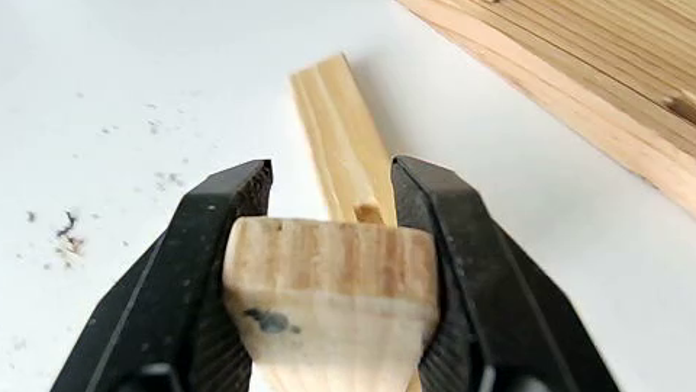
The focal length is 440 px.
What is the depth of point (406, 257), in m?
0.065
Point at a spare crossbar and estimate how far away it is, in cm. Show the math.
Pixel: (329, 309)
Edges: (240, 334), (434, 328)
Span in the image = √((434 − 240)² + (334 − 328)²) = 194 px
Real span ≈ 3.1 cm
Distance from the camera = focal length × real span / span in the image = 440 × 3.1 / 194 = 7.0 cm
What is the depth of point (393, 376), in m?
0.079
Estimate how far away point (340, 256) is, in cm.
6.4
